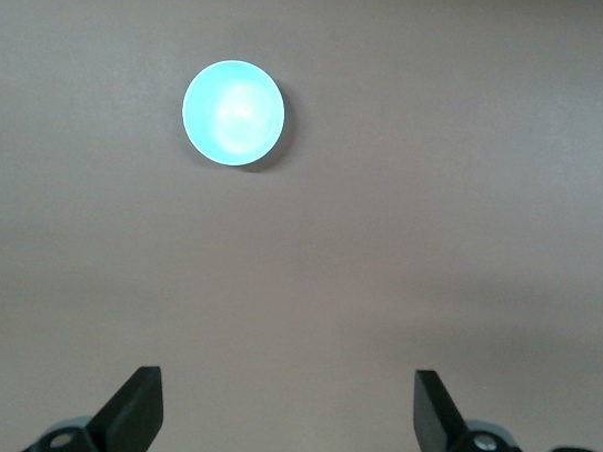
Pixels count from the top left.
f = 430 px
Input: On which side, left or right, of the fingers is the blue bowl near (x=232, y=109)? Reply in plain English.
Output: Easy: left.
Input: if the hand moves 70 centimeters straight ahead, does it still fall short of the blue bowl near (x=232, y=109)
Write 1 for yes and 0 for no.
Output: 0
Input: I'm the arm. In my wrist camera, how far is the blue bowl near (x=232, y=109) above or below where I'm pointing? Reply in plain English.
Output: Moving 15.7 centimeters up aligns it.
